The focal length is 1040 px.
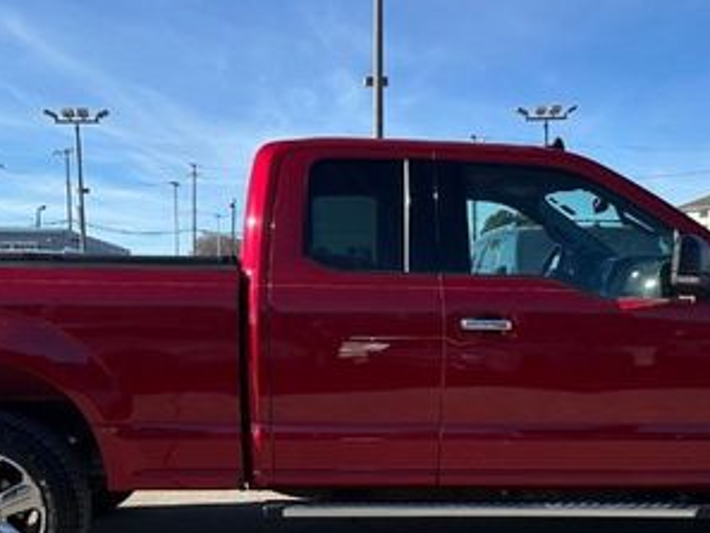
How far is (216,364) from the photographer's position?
4.56 metres

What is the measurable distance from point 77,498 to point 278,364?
1.05 m

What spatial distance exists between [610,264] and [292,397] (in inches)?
62.2

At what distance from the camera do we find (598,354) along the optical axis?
4.60 meters

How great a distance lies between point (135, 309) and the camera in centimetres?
453

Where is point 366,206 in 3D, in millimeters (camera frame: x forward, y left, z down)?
(4787, -55, -267)

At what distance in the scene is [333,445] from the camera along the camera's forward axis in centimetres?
461

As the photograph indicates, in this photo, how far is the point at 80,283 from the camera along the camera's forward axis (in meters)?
4.54

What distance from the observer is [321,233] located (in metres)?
4.73

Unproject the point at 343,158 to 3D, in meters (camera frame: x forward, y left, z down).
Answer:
(4.85, 0.05, -0.49)

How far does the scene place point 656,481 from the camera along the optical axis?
15.4 feet

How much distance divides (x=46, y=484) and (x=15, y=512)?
0.64 feet

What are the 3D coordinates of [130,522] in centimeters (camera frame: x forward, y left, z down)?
(618, 135, 154)

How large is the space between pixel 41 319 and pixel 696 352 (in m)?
2.88

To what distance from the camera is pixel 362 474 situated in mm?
4647

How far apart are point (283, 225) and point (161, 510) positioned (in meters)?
2.59

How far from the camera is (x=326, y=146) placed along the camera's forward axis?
4.86 metres

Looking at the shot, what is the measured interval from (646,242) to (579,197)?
37 centimetres
